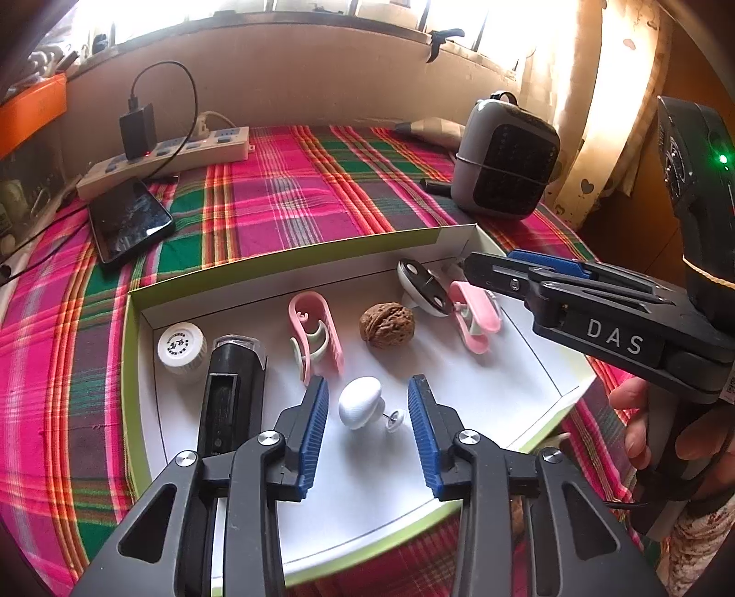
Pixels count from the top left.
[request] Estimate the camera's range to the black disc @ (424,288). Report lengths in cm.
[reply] It's roughly 16.6 cm from the lens.
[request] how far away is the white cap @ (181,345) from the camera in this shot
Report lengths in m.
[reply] The white cap @ (181,345) sits about 0.117 m away.
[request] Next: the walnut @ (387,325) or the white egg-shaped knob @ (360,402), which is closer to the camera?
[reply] I'd say the white egg-shaped knob.
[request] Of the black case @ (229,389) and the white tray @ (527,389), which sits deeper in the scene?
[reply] The white tray is farther.
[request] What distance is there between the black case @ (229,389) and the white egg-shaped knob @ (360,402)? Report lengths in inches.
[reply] About 2.2 in, straight-line.
